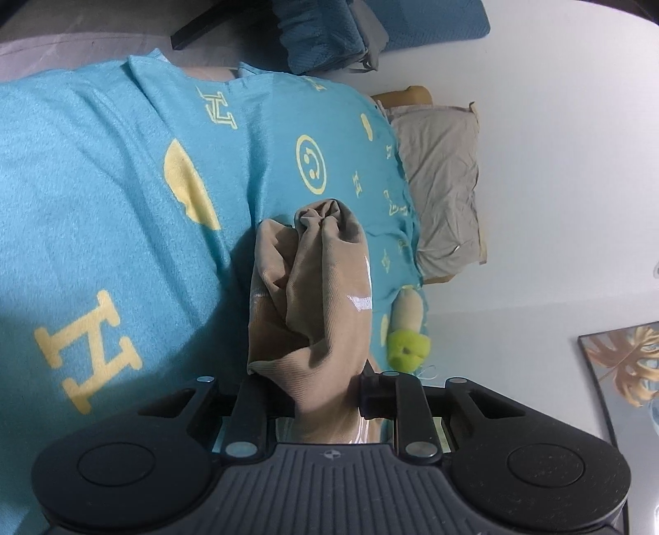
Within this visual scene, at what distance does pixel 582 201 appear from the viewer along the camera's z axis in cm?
101.0

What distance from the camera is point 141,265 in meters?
0.131

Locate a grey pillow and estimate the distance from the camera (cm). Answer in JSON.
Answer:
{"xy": [441, 185], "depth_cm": 99.1}

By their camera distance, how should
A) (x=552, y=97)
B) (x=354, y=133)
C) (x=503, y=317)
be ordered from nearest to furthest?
(x=354, y=133), (x=552, y=97), (x=503, y=317)

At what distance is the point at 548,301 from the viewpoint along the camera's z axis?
130.8 centimetres

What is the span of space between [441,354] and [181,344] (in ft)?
4.360

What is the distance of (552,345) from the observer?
109.3cm

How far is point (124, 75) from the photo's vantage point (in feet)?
0.395

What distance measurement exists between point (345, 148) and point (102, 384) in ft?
1.593

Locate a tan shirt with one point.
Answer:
[321, 296]

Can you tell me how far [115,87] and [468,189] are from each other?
117.1 cm

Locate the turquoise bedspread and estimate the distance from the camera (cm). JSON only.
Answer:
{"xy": [103, 214], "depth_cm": 11.1}

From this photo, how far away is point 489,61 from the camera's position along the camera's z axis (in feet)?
2.807

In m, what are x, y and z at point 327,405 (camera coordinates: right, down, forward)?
(-0.002, 0.042, 0.100)

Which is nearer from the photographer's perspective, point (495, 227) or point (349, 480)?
point (349, 480)

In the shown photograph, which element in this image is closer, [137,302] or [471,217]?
[137,302]

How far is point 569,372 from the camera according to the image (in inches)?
37.16

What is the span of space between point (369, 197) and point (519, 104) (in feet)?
3.102

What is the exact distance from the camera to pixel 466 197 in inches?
42.26

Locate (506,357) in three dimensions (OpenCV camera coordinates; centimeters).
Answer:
(75.6, 31.5, 115.6)
